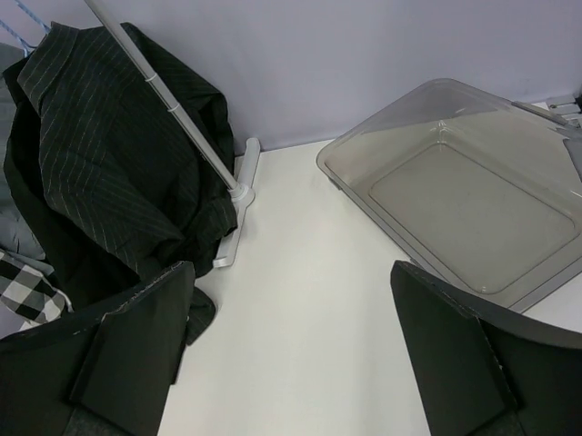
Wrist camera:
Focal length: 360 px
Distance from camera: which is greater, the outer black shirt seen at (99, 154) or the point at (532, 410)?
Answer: The outer black shirt seen at (99, 154), by depth.
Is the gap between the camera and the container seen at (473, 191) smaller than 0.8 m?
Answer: Yep.
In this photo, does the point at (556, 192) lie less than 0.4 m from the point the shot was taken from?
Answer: Nope.
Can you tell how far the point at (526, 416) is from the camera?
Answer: Depth: 0.066 m.
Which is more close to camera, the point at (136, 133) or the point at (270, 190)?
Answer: That would be the point at (136, 133).
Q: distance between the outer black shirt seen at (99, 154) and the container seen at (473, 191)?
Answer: They're about 0.609 m apart.
